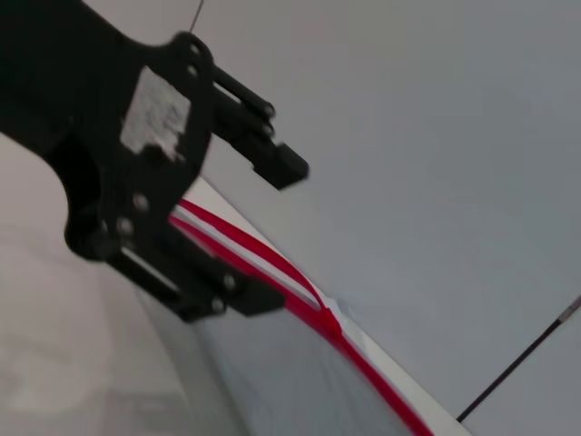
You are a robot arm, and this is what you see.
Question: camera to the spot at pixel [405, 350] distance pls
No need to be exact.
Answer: 46 centimeters, roughly.

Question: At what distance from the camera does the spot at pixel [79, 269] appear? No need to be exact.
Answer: Roughly 38 centimeters.

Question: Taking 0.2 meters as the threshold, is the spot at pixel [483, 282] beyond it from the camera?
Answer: Yes.

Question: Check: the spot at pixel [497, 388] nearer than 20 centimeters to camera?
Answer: No.

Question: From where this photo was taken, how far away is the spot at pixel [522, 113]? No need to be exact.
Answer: 38 centimeters.

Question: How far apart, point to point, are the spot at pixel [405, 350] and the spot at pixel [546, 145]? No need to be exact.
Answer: Straight line: 20 centimeters.

